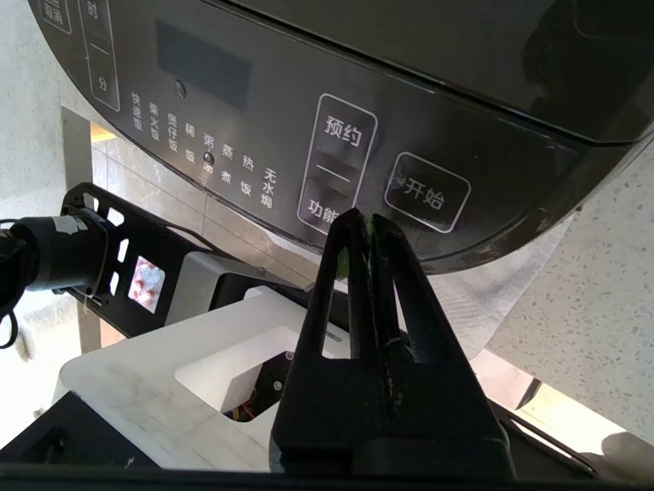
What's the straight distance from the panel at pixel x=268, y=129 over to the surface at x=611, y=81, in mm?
I'd say 97 mm.
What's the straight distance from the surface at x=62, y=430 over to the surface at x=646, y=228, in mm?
I'd say 357 mm.
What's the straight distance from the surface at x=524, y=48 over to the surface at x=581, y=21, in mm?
I'd say 11 mm.
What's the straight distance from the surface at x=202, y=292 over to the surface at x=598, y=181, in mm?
I'd say 434 mm.
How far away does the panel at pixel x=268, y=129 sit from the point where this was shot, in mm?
The depth is 147 mm.
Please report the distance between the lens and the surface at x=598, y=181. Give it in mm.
Looks like 104 mm.
